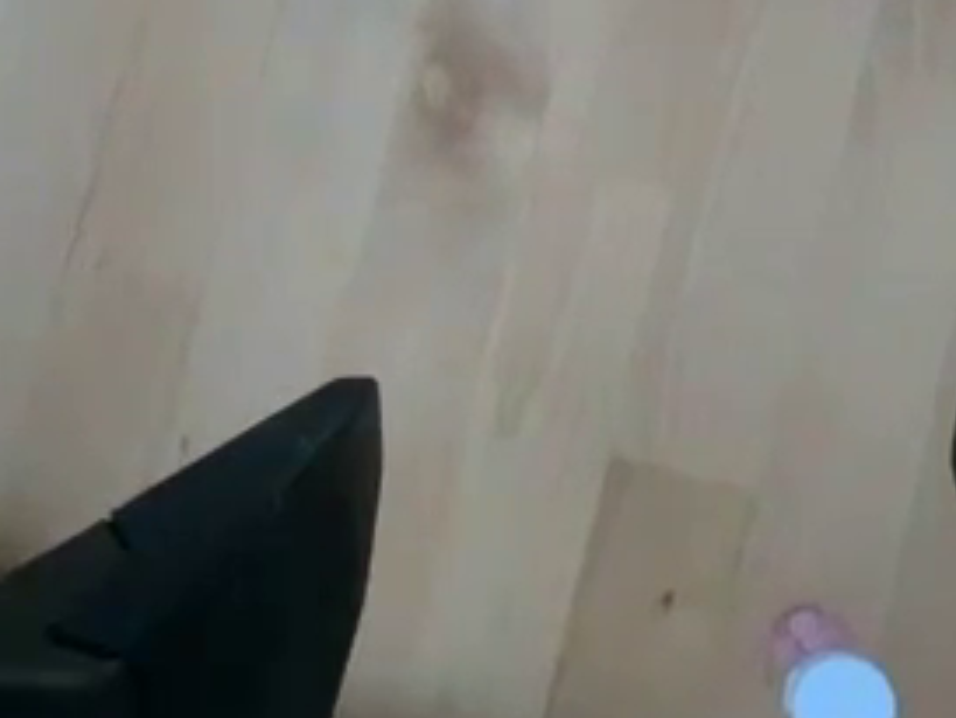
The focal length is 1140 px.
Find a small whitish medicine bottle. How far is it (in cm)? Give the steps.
Position in the image: (842, 705)
Edges: (787, 713), (866, 661)
Span in pixels = sqrt((866 - 787)**2 + (713 - 661)**2) = 95 px
True span ~ 2.5 cm
Depth = focal length * true span / span in pixels = 1140 * 2.5 / 95 = 30.0 cm
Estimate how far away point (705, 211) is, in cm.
36.7
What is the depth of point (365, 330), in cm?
37.1
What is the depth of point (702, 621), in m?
0.358
